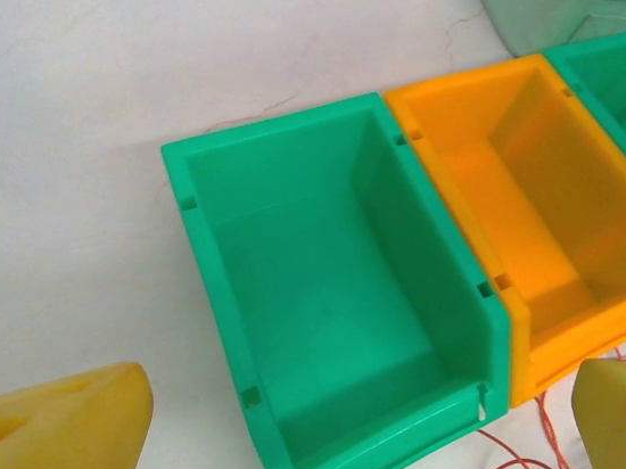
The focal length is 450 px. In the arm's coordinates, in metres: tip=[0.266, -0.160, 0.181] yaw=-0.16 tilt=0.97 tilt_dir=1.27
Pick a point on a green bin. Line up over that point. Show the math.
Green bin: at (330, 287)
Spot straight below the gripper: (300, 433)
Error right in the image ≈ 0.014 m
Error up in the image ≈ 0.080 m
Image right, in the arm's axes = (cos(yaw), sin(yaw)) = (cos(-0.16), sin(-0.16)) = (0.987, -0.159)
Image up, in the arm's axes = (-sin(yaw), cos(yaw)) = (0.159, 0.987)
Move = error right * image right + error up * image up = 0.014 * (0.987, -0.159) + 0.080 * (0.159, 0.987) = (0.027, 0.077) m
New position = tip + move = (0.266, -0.160) + (0.027, 0.077) = (0.293, -0.083) m
Length of the move = sqrt(0.027^2 + 0.077^2) = 0.082 m
Lined up before the move (within 0.02 m)? 0.082 >= 0.02, so no
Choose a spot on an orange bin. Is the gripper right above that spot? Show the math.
Orange bin: at (535, 208)
Spot straight below the gripper: (300, 433)
Error right in the image ≈ 0.162 m
Error up in the image ≈ 0.148 m
Image right, in the arm's axes = (cos(yaw), sin(yaw)) = (cos(-0.16), sin(-0.16)) = (0.987, -0.159)
Image up, in the arm's axes = (-sin(yaw), cos(yaw)) = (0.159, 0.987)
Move = error right * image right + error up * image up = 0.162 * (0.987, -0.159) + 0.148 * (0.159, 0.987) = (0.183, 0.120) m
New position = tip + move = (0.266, -0.160) + (0.183, 0.120) = (0.449, -0.040) m
Length of the move = sqrt(0.183^2 + 0.120^2) = 0.219 m
Lined up (within 0.02 m)? 0.219 >= 0.02, so no
